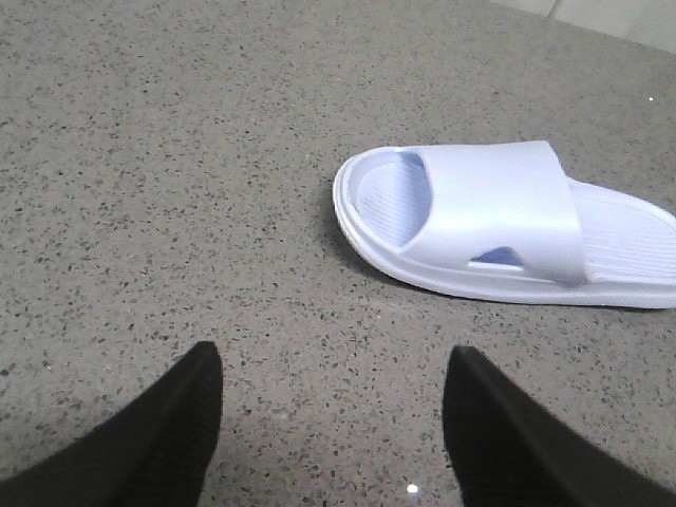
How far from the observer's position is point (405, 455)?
9.14 inches

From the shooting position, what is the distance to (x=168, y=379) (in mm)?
92

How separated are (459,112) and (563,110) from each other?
4.18 inches

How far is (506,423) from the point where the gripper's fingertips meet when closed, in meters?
0.04

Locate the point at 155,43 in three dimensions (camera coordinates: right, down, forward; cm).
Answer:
(-12.3, -12.7, 35.3)

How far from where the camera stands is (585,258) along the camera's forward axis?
0.28m

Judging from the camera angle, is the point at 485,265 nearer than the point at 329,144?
Yes

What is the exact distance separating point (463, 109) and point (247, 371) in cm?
27.0

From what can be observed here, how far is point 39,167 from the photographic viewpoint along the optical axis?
0.27m

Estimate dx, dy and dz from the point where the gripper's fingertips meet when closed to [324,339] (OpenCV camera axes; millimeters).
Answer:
(-6, 20, 139)

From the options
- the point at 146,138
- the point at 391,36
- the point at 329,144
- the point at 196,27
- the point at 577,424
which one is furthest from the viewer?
the point at 391,36

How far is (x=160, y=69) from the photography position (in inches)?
13.35

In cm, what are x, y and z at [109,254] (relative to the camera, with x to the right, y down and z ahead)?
(-11.0, 1.0, 25.2)

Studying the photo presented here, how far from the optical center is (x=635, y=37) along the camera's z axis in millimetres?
571

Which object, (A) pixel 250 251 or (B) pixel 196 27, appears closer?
(A) pixel 250 251

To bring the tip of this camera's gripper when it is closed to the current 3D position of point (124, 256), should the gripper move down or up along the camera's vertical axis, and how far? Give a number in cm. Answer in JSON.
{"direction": "up", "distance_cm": 2.2}

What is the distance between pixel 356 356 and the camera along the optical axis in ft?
0.83

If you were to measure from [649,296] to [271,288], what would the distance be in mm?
214

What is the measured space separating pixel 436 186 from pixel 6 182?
0.711 ft

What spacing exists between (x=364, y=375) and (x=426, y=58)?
0.29 meters

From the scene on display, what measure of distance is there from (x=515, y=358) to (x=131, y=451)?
0.24m

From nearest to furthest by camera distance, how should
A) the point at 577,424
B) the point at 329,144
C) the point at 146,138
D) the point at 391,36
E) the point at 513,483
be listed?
the point at 513,483, the point at 577,424, the point at 146,138, the point at 329,144, the point at 391,36

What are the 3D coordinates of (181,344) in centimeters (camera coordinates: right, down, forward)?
(-7.1, 5.0, 23.4)

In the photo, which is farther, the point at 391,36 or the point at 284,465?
the point at 391,36

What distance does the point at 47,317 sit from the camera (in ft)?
0.74

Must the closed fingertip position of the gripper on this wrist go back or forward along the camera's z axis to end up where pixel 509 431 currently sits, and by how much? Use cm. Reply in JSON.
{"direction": "back", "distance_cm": 3.4}

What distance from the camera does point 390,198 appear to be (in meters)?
0.30
